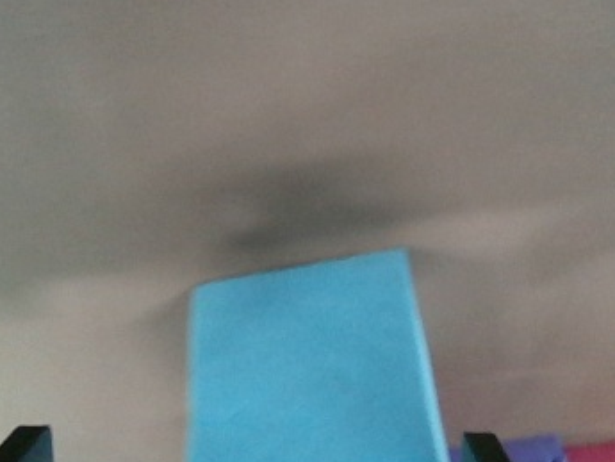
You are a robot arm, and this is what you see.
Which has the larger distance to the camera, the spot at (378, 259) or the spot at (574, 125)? The spot at (378, 259).
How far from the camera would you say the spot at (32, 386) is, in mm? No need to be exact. 233 mm.
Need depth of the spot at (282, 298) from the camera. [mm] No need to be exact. 183 mm.
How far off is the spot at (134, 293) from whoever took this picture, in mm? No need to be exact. 197 mm.
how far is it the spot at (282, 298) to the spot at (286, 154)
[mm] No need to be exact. 42 mm.
